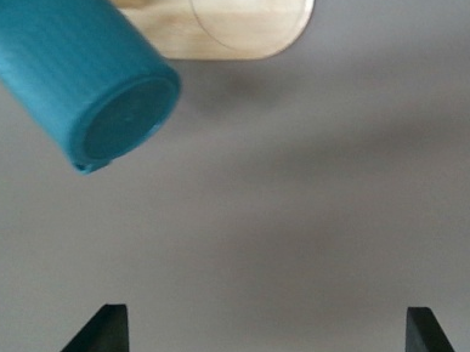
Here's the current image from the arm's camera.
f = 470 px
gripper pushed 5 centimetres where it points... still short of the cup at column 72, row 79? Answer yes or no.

yes

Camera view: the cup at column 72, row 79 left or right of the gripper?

Left, that's it.

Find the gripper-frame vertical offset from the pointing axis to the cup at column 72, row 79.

Move 8.5 centimetres up.

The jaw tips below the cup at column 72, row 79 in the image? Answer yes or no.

Yes.

